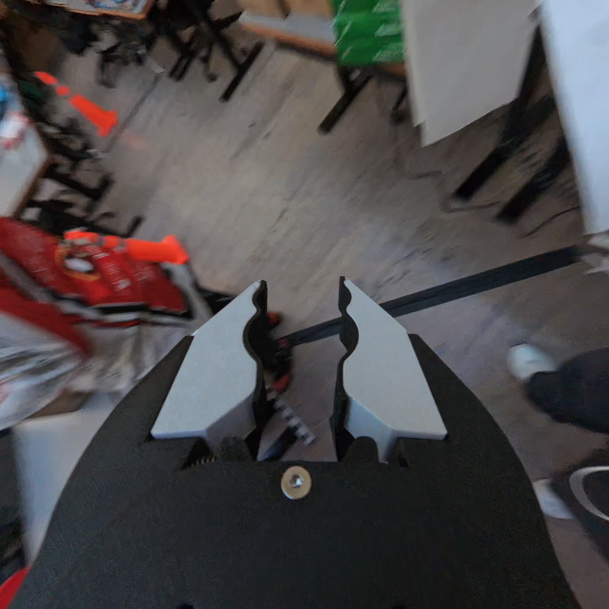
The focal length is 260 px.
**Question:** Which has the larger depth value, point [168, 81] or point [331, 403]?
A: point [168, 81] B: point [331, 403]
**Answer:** A: point [168, 81]

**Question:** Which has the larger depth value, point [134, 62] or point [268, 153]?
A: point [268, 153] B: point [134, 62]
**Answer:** B: point [134, 62]

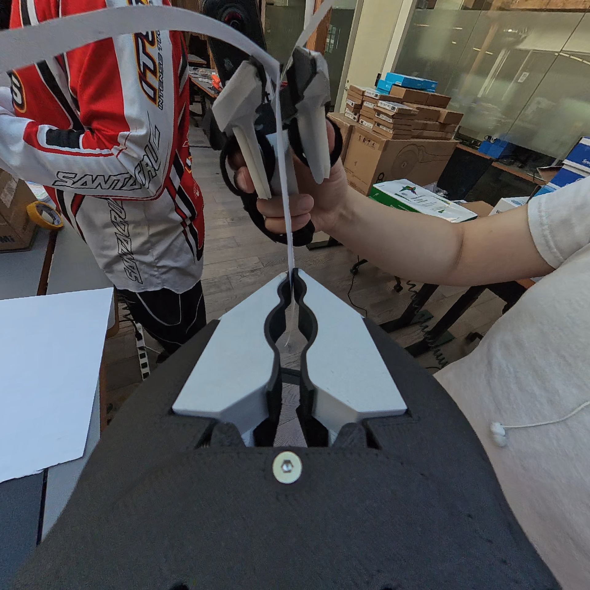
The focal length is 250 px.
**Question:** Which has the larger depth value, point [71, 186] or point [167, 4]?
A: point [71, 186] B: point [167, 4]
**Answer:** B: point [167, 4]

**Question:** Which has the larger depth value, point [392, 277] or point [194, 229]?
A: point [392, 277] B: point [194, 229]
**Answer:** A: point [392, 277]

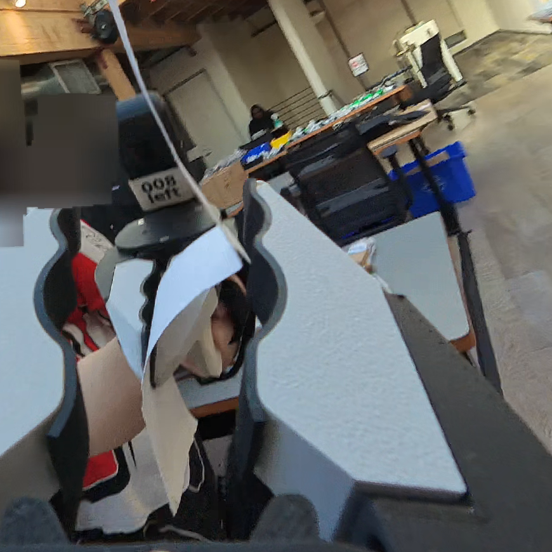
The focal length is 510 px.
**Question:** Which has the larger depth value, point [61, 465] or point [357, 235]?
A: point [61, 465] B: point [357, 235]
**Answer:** B: point [357, 235]

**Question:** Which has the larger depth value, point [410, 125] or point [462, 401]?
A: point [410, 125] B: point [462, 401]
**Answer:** A: point [410, 125]

